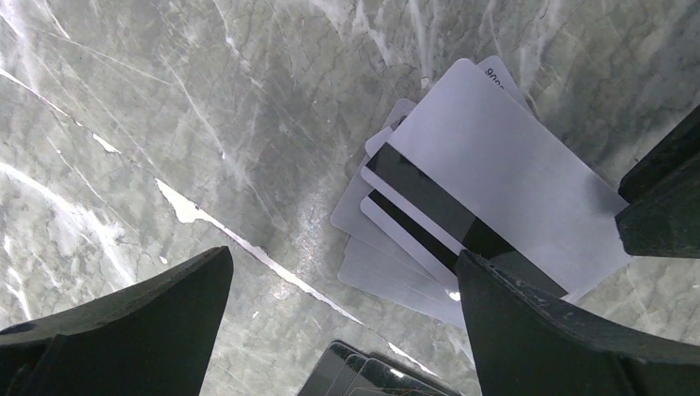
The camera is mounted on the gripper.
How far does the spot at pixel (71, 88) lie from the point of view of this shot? 0.156 meters
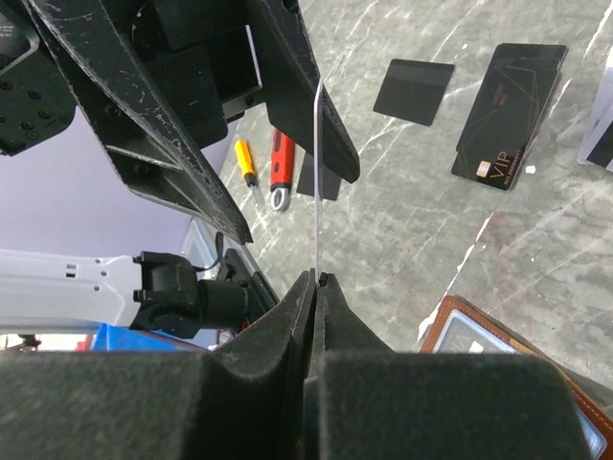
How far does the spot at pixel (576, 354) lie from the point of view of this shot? 0.228 meters
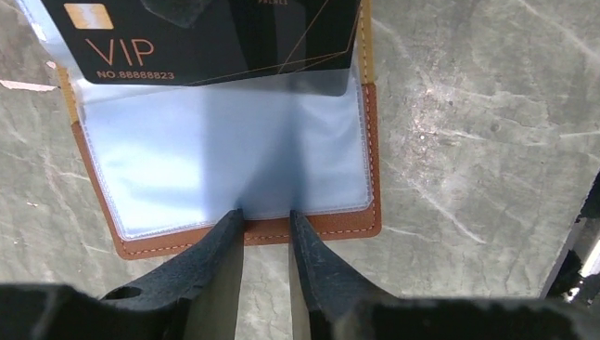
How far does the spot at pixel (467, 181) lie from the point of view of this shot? 0.147 meters
